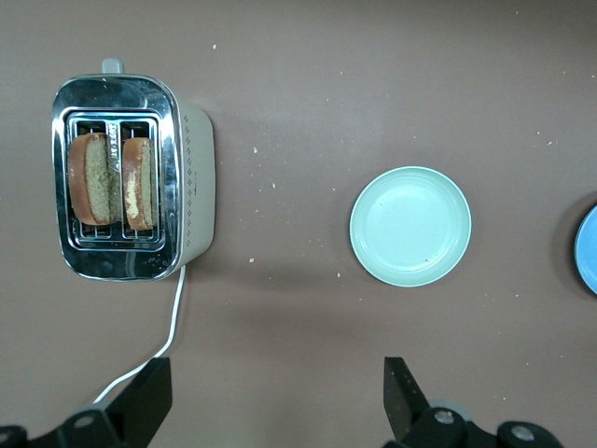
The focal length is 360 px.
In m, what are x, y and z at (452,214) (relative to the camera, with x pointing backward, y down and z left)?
(-0.597, -0.023, -0.251)

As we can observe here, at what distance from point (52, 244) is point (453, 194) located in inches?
27.10

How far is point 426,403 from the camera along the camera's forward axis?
0.116 m

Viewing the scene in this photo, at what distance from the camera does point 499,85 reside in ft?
1.900

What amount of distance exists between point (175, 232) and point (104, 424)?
354mm

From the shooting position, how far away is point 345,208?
608mm

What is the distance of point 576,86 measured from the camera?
577 millimetres

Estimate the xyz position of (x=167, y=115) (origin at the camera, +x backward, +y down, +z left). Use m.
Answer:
(-0.420, -0.132, 0.157)

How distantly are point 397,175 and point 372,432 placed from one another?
0.466 metres

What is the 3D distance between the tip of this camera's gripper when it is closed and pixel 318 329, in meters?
0.487

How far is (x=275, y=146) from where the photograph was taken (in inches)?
23.51

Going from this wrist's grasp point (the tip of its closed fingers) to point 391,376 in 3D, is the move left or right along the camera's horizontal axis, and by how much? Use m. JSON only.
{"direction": "right", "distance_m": 0.045}

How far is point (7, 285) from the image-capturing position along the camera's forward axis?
63.6cm

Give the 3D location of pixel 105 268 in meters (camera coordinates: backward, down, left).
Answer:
(-0.442, 0.050, 0.241)

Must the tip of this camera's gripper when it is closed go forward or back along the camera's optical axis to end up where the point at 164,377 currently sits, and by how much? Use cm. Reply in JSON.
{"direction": "back", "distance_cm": 2.0}

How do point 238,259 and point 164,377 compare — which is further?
point 238,259

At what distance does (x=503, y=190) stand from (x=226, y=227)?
469mm

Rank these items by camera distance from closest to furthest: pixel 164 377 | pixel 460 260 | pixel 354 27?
1. pixel 164 377
2. pixel 354 27
3. pixel 460 260

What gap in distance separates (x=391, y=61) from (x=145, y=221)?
44.6 cm

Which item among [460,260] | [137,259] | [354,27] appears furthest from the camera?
[460,260]

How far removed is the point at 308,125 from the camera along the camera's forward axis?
0.592 meters

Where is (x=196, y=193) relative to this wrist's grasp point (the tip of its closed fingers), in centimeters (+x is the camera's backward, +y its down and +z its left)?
(-32.7, -10.9, 13.3)

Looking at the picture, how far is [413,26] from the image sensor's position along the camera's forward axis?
57.0cm

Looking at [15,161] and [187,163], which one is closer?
[187,163]

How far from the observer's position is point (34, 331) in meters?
0.646

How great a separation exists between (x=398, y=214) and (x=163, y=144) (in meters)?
0.378

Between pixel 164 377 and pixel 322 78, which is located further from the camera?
pixel 322 78
